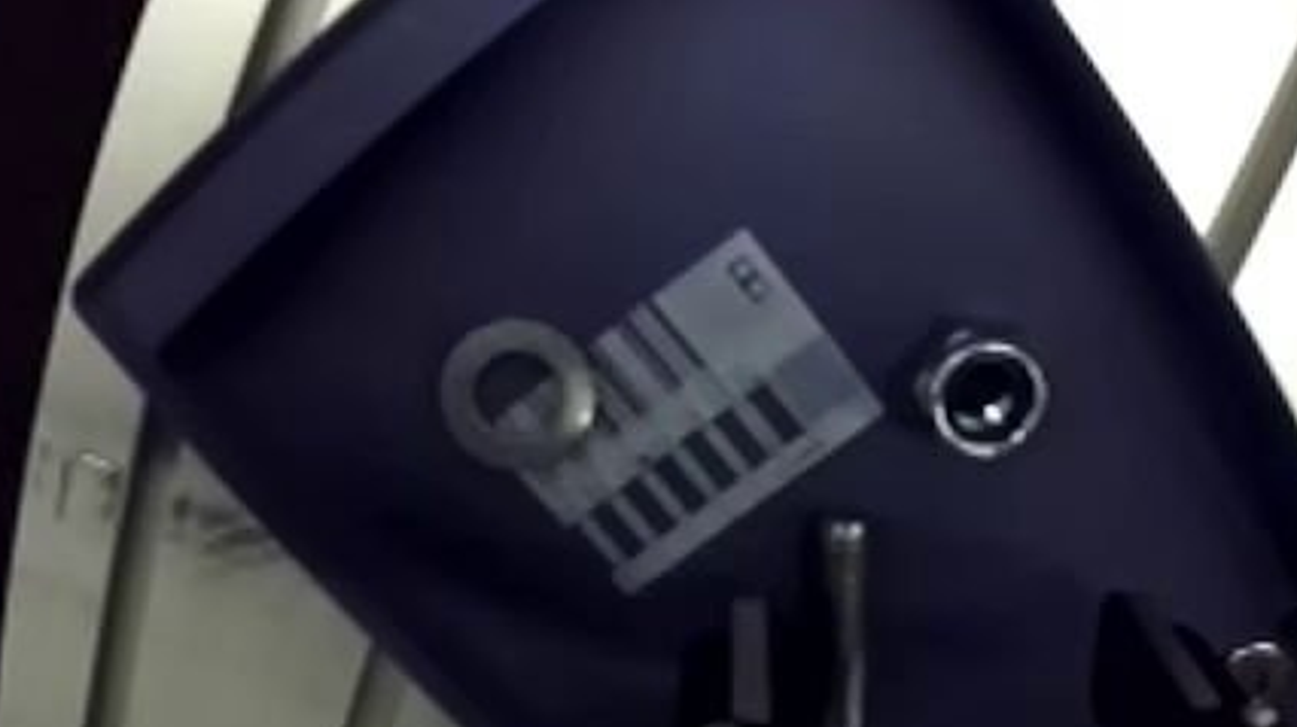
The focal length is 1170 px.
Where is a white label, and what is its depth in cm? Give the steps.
Location: (735, 396)
Edges: (551, 513), (816, 319)
Apparent span = sqrt((816 - 551)^2 + (513 - 319)^2) = 328 px
Real span ≈ 5.0 cm
Distance = focal length * real span / apparent span = 1170 * 5.0 / 328 = 17.8 cm
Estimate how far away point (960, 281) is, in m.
0.171
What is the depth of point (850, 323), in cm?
17.3
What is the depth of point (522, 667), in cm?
19.1
